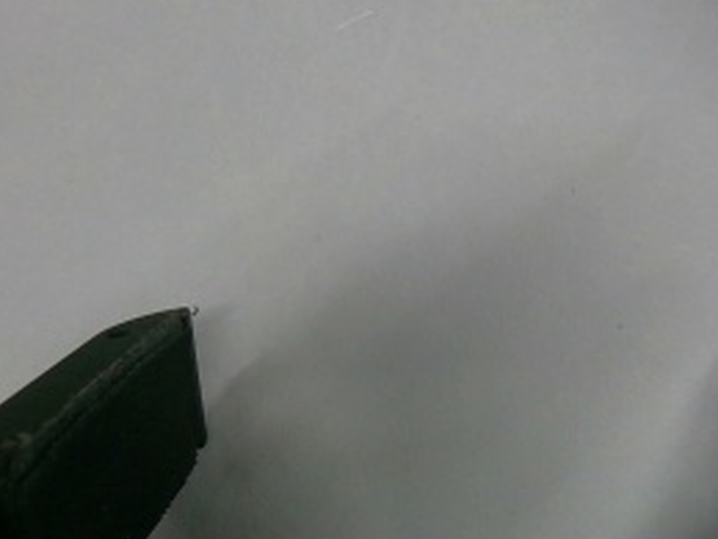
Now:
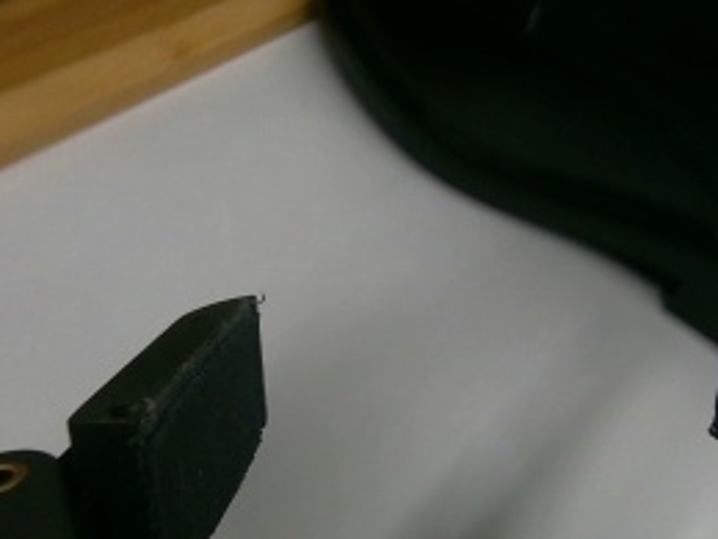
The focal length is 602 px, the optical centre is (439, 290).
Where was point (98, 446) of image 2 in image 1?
on the gripper
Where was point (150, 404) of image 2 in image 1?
on the gripper
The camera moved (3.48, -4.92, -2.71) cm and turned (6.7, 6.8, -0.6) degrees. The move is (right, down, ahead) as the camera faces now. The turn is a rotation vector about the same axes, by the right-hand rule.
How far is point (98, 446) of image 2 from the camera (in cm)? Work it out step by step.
Same point in image 1: it moves with the camera, so can't triangulate
Depth ≈ 6.1 cm
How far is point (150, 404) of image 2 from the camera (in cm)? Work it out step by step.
Same point in image 1: it moves with the camera, so can't triangulate
Depth ≈ 6.4 cm
